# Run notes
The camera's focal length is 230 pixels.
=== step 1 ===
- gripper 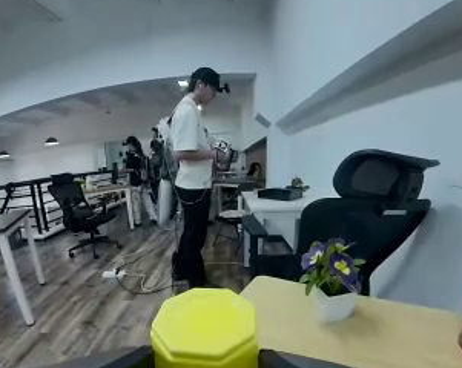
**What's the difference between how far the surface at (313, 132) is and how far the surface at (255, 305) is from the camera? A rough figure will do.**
1.5 m.

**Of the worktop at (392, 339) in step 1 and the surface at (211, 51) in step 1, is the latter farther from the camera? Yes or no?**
Yes.

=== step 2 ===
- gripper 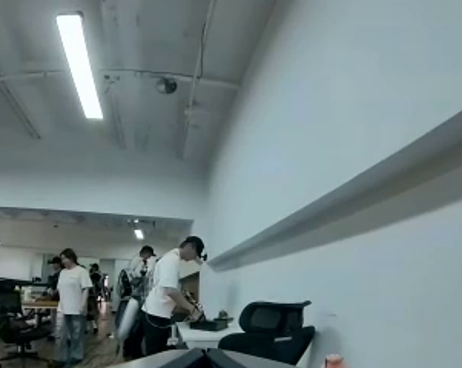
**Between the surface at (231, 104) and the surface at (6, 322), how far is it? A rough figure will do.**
3.6 m.

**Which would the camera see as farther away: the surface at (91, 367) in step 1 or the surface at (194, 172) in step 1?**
The surface at (194, 172) in step 1.

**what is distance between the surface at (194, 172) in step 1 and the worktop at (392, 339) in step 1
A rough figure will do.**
1.3 m.

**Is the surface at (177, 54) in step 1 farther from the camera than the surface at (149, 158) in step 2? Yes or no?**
No.

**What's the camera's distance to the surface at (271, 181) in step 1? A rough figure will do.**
3.0 m.

